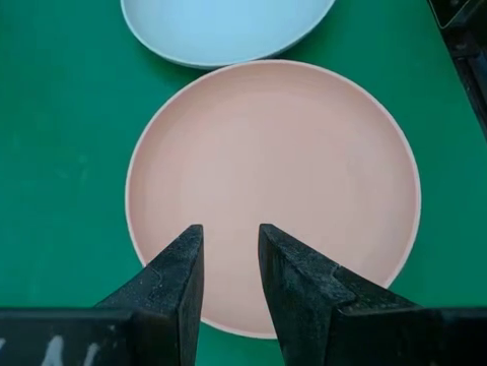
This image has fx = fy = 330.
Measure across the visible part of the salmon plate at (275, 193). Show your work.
Physical size ≈ 19.5 cm
Opposite edges: (136, 253), (403, 132)
Size in pixels = sqrt((403 - 136)^2 + (253 - 132)^2) = 293 px
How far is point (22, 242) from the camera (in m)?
0.270
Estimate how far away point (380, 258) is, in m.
0.213
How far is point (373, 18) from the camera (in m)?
0.283
